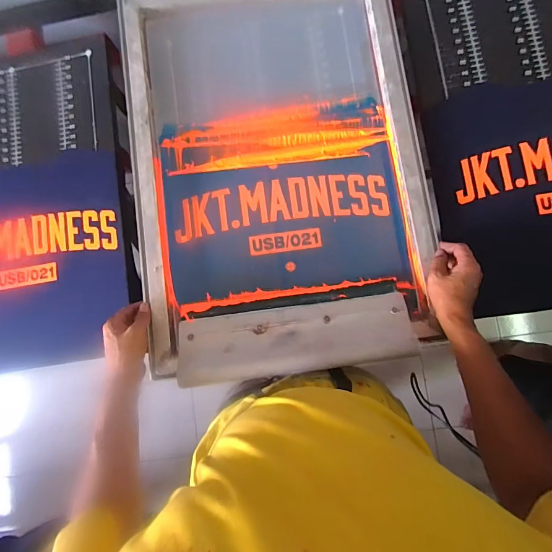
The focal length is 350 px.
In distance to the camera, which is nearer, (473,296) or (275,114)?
(473,296)

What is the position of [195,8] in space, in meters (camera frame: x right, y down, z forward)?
(-0.144, -0.478, 0.629)

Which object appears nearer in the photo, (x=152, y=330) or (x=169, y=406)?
(x=152, y=330)

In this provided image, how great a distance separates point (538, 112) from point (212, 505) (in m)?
0.714

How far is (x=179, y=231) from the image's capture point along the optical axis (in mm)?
582

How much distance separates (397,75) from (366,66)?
63mm

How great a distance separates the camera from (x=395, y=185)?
58.1cm

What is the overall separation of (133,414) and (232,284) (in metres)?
0.232

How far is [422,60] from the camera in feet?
2.001

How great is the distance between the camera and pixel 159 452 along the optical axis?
4.012 feet

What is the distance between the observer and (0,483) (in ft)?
6.587

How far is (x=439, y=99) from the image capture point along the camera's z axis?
1.968 feet

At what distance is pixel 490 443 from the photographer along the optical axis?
428mm

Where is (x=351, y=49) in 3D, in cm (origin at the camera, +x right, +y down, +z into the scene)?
(13.3, -39.7, 61.8)

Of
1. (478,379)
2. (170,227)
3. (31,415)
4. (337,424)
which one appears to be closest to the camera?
(337,424)

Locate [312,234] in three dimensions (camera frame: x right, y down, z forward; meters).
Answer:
(0.061, -0.069, 0.581)

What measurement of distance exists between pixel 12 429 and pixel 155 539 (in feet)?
7.673

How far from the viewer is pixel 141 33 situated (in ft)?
2.002

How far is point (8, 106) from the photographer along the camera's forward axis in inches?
26.70

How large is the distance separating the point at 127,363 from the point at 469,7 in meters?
0.798

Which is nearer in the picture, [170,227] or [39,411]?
[170,227]

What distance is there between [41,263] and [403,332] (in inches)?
24.79

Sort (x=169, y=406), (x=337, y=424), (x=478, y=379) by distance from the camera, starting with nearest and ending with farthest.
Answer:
(x=337, y=424) → (x=478, y=379) → (x=169, y=406)
